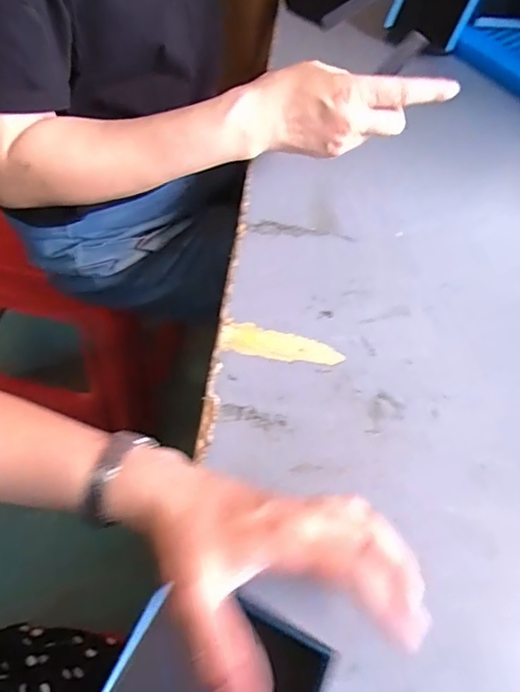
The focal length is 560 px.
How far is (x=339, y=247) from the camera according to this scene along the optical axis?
20.93 inches

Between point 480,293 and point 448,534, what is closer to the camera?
point 448,534

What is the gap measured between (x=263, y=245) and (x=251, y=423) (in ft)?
0.59

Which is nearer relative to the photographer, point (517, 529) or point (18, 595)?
point (517, 529)

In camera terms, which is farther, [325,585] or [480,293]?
[480,293]

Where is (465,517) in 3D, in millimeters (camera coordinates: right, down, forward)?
(143, 117, 414)

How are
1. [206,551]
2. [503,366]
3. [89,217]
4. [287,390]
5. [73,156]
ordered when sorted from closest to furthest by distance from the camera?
[206,551] → [73,156] → [287,390] → [503,366] → [89,217]

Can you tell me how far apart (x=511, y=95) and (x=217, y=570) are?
0.74m

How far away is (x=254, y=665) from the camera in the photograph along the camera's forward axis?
0.28 metres

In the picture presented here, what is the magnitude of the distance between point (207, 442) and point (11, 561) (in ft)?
1.12

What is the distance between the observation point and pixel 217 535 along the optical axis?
0.31 meters

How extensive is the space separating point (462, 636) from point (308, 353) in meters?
0.21

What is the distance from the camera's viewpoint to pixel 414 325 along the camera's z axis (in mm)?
493

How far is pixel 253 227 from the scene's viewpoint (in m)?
0.53

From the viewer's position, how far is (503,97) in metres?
0.73

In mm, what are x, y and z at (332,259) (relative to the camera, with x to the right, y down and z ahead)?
(68, -84, 521)

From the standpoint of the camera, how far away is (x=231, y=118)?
15.25 inches

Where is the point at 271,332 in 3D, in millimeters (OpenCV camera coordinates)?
(10, -14, 469)

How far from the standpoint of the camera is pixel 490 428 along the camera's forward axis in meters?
0.45

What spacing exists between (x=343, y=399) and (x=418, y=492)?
0.08m

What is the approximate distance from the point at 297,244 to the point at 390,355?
0.14 metres

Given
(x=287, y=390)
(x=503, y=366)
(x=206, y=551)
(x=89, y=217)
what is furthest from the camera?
(x=89, y=217)

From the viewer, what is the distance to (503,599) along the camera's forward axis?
392mm
